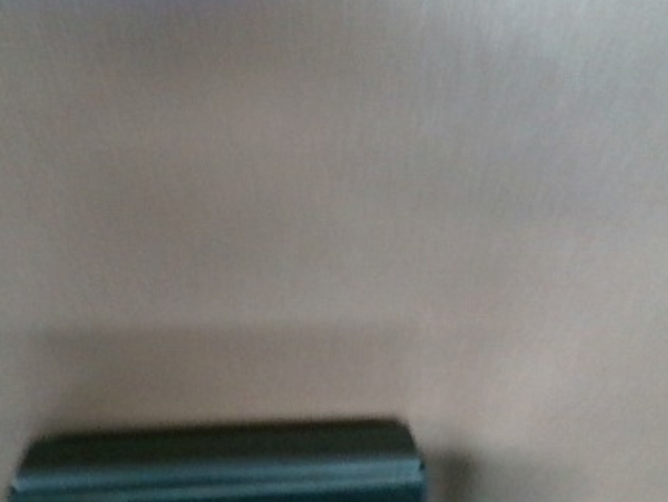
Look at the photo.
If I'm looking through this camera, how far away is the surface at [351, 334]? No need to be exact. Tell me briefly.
The surface at [351, 334] sits 13cm from the camera.
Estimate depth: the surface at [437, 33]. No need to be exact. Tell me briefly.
The surface at [437, 33] lies at roughly 12cm from the camera.
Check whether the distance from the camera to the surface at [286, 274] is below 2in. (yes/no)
No
